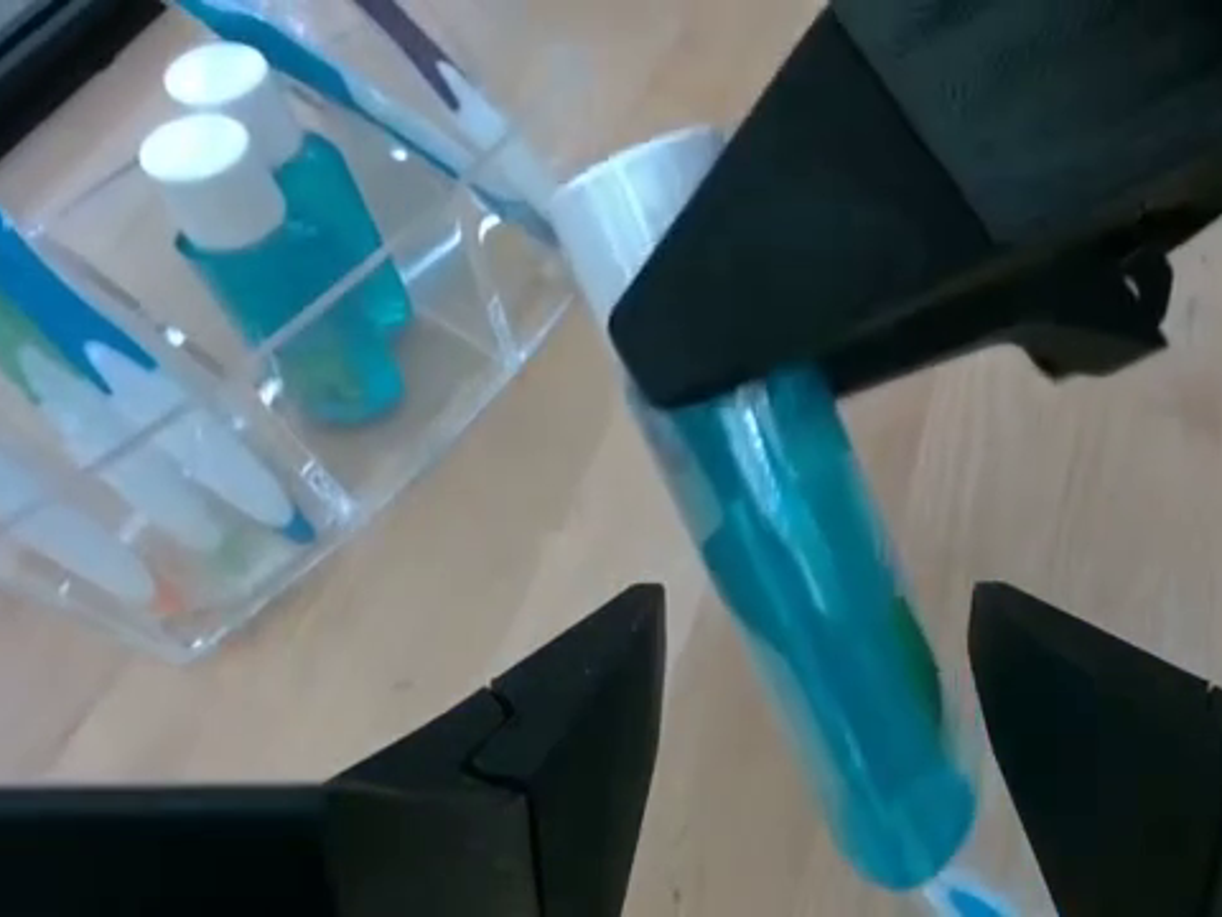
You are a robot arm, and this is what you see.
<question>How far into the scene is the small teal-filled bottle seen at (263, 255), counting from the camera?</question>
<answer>Approx. 19.2 centimeters</answer>
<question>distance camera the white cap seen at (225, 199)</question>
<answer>Approx. 18.0 centimeters</answer>
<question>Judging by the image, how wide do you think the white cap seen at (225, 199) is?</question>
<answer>Approx. 2.1 centimeters</answer>
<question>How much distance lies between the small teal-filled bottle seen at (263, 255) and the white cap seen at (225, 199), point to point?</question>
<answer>Approx. 1.5 centimeters</answer>
